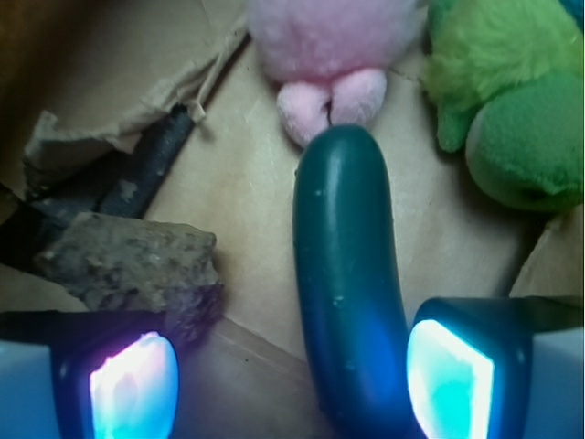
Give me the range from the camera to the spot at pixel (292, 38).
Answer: 3.2 in
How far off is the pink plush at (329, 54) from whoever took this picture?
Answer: 3.1 in
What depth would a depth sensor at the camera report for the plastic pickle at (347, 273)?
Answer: 2.6 in
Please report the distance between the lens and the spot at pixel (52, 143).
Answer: 2.6 in
